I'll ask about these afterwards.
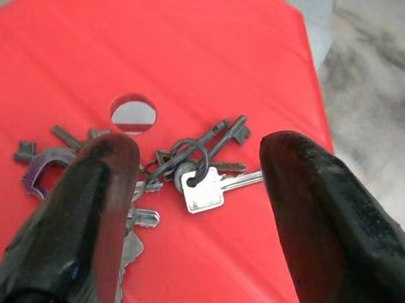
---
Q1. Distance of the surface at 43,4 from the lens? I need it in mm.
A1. 272

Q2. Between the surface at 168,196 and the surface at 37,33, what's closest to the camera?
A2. surface at 168,196

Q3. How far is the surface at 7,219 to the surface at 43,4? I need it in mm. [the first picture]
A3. 178

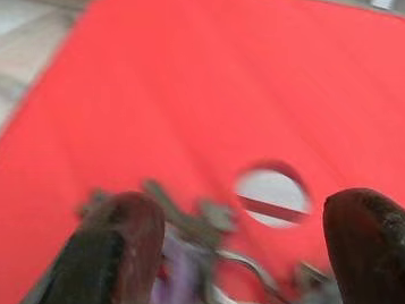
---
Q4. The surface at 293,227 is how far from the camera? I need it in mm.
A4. 181

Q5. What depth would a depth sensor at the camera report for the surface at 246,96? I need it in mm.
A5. 219

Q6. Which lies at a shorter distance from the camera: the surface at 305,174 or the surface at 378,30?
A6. surface at 305,174

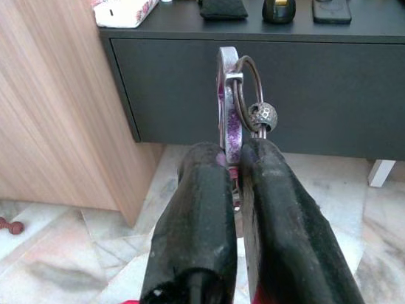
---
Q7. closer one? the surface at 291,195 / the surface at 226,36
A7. surface at 291,195

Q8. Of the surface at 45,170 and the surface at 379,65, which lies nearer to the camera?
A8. surface at 379,65

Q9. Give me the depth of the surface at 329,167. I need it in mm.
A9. 1030

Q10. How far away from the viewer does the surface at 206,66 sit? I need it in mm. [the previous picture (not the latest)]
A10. 231

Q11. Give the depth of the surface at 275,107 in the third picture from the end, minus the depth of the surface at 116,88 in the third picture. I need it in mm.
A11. -522

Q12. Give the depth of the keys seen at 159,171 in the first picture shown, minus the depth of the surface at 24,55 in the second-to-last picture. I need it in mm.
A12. -666

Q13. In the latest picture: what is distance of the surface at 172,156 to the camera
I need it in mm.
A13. 1131

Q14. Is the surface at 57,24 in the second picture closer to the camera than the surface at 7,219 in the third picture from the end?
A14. No.

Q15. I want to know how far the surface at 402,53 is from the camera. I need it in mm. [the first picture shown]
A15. 806

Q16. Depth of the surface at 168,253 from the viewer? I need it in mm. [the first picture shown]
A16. 194

